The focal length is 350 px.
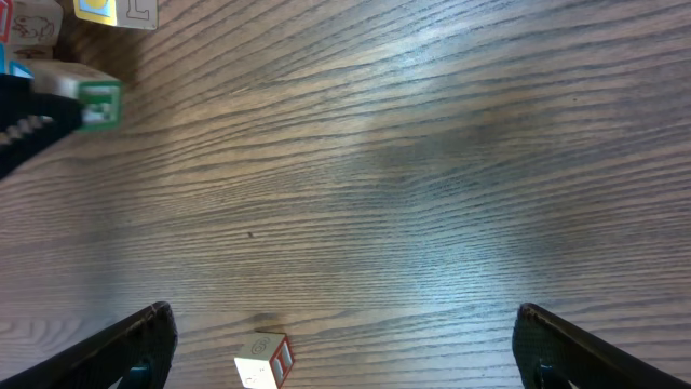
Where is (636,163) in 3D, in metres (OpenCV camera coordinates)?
(0.141, -0.014, 0.166)

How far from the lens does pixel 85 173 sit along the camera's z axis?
0.285m

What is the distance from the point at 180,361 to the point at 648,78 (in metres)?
0.405

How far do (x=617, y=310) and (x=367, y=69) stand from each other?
19.2 cm

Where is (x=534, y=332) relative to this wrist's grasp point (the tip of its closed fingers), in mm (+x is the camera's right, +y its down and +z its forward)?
(47, -1, -10)

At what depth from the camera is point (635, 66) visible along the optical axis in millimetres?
154

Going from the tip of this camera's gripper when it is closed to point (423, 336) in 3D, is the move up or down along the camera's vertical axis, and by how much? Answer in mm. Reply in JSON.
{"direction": "down", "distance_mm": 63}

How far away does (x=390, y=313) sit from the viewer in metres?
0.241

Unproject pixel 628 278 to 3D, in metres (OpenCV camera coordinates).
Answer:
(0.153, 0.046, 0.185)

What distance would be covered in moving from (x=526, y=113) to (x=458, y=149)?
0.037 metres

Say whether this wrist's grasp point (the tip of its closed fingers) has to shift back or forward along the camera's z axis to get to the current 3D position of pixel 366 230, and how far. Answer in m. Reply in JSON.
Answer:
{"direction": "forward", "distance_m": 0.129}

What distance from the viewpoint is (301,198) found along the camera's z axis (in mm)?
230

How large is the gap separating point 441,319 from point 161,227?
0.223 metres

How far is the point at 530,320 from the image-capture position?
3.42 inches

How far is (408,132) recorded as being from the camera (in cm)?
19.4

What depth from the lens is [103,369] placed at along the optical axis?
6.8 centimetres

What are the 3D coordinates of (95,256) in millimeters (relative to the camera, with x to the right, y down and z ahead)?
(-227, 59, 320)

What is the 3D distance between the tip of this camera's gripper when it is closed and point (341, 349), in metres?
0.192

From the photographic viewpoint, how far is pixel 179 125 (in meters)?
0.239

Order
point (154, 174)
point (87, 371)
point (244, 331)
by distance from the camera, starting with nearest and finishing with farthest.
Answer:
point (87, 371) → point (154, 174) → point (244, 331)

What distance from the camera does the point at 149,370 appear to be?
8.3 cm

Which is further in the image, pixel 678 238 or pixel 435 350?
pixel 435 350

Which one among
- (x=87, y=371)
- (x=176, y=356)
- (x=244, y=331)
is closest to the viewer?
(x=87, y=371)

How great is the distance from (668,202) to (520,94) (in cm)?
8.8

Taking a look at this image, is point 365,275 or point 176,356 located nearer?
point 365,275

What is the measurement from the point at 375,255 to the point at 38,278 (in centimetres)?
36.8

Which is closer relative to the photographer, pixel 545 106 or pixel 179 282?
pixel 545 106
